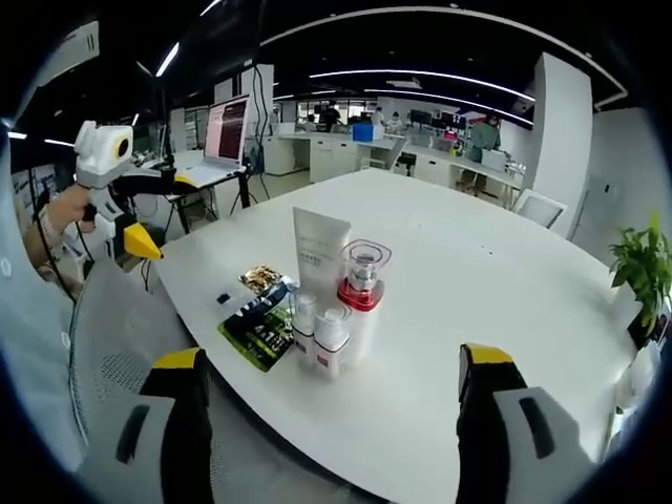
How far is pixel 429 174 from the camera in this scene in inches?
82.75

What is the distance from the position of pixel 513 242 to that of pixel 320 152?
2.75m

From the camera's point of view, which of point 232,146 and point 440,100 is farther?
point 440,100

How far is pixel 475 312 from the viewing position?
32.4 cm

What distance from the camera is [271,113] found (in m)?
3.50

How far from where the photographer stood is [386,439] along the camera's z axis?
0.17 meters

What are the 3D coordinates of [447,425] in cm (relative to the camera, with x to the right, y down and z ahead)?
(13.4, 20.3, 17.3)

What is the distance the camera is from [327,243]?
19.3 centimetres

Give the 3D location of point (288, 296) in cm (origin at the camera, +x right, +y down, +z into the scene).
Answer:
(-7.4, 7.3, 35.3)

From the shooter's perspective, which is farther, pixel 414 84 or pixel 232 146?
pixel 414 84

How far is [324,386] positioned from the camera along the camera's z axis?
0.753 ft

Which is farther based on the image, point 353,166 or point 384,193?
point 353,166

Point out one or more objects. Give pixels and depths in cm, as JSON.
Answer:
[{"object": "white table", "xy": [471, 284], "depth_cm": 38.8}]

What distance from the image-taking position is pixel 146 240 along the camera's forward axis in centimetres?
16.2

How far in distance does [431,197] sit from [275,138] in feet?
10.66

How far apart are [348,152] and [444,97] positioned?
12.982ft

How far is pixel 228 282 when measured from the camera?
377 millimetres

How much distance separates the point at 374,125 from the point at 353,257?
3.07m
